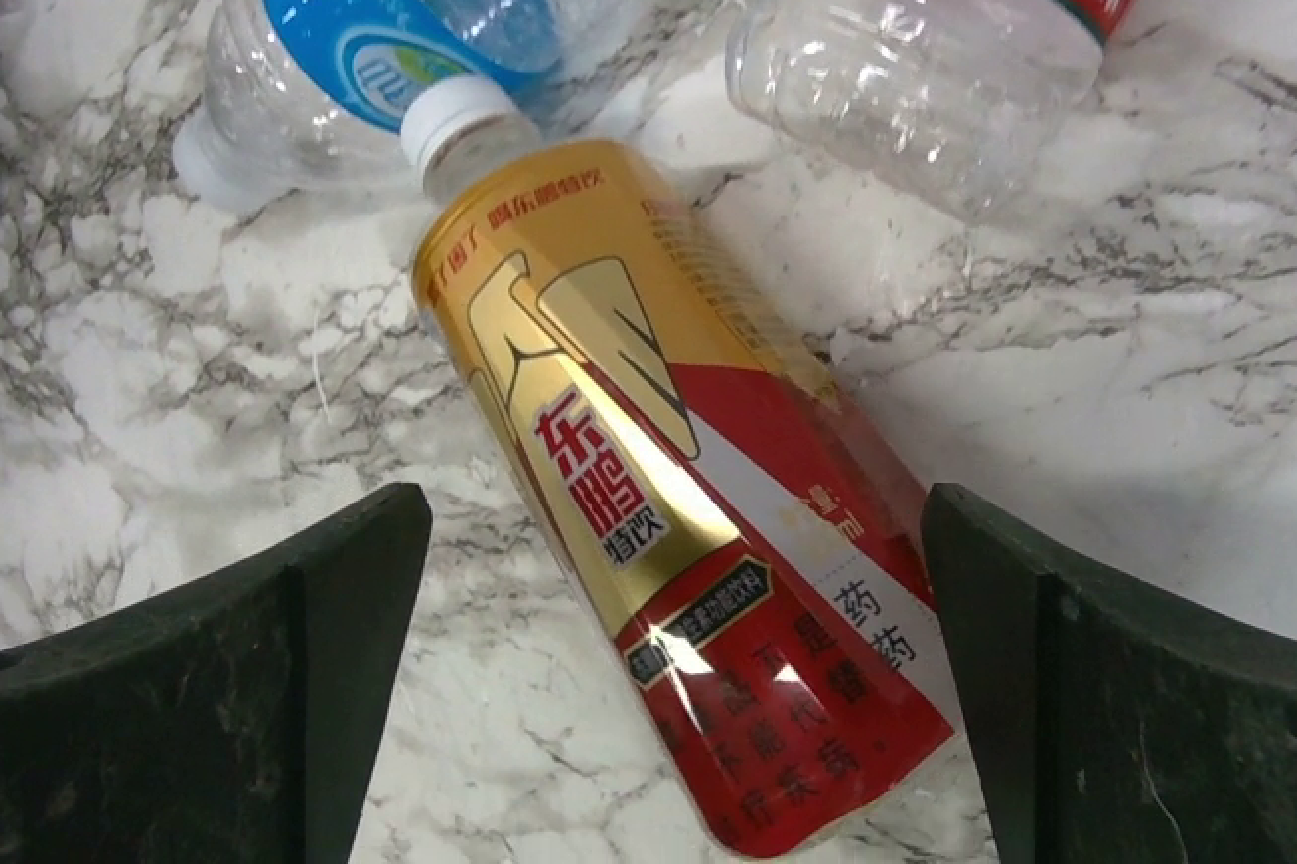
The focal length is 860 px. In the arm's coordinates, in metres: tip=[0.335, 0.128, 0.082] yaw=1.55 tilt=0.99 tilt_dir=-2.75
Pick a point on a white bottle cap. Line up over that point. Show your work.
White bottle cap: at (221, 179)
Where the gripper would land: (678, 497)
Error right in the image ≈ -0.173 m
Error up in the image ≈ 0.082 m
Image right, in the arm's axes = (cos(yaw), sin(yaw)) = (cos(1.55), sin(1.55)) = (0.021, 1.000)
Image up, in the arm's axes = (-sin(yaw), cos(yaw)) = (-1.000, 0.021)
Move = error right × image right + error up × image up = -0.173 × (0.021, 1.000) + 0.082 × (-1.000, 0.021) = (-0.086, -0.171) m
Target = tip + move = (0.335, 0.128) + (-0.086, -0.171) = (0.249, -0.043) m
Length of the move = √((-0.086)² + (-0.171)²) = 0.191 m
Lined up already (within 0.02 m)? 0.191 ≥ 0.02, so no
